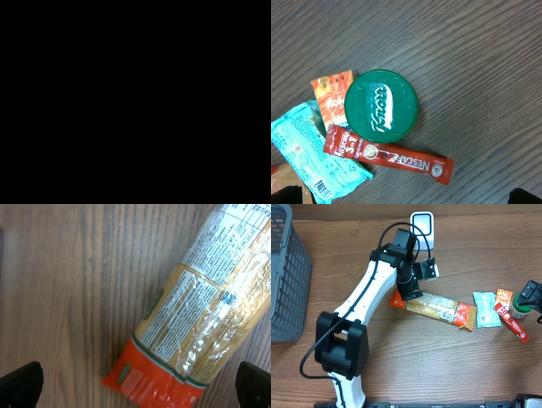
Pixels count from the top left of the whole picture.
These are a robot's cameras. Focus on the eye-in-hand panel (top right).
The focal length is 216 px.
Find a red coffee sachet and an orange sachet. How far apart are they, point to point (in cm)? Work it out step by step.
Red coffee sachet: at (388, 155), depth ≈ 25.1 cm
Orange sachet: at (331, 93), depth ≈ 25.0 cm
Difference across the image ≈ 9.7 cm
Depth difference = 25.1 - 25.0 = 0.1 cm
Straight-line distance = √(difference across the image² + depth difference²) = √(9.7² + 0.1²) = 9.7 cm
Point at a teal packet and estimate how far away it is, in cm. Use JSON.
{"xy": [312, 153], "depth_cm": 25.9}
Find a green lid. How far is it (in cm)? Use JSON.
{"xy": [380, 106], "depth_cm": 19.1}
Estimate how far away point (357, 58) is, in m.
0.272
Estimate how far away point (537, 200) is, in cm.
7.7
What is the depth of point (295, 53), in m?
0.275
